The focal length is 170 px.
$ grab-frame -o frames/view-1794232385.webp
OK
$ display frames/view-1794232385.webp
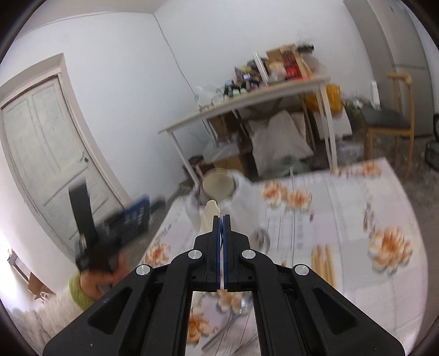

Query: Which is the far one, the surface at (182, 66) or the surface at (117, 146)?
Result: The surface at (182, 66)
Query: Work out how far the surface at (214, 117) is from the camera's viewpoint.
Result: 1.76 metres
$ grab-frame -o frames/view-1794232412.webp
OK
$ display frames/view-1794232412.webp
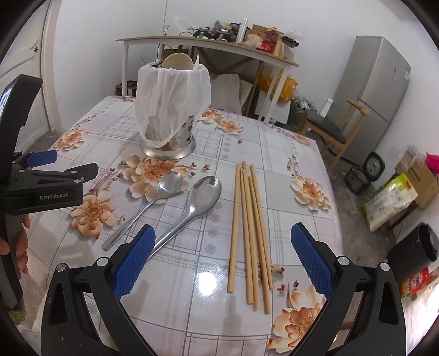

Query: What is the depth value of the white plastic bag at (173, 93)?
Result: 0.22 metres
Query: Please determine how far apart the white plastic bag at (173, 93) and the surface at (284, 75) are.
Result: 0.83 metres
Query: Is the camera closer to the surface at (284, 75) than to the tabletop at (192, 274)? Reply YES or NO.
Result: NO
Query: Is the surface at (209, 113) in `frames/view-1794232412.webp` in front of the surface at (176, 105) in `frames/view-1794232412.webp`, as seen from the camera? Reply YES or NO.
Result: NO
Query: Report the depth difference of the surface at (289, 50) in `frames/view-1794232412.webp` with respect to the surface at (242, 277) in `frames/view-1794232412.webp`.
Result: 1.30 metres
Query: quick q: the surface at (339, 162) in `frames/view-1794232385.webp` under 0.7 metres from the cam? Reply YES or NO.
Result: NO
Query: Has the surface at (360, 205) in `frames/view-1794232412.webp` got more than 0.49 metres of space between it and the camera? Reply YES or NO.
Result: YES
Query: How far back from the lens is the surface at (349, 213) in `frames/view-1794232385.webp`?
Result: 0.30 metres
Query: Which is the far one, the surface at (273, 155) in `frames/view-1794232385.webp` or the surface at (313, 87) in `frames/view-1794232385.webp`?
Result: The surface at (273, 155) in `frames/view-1794232385.webp`
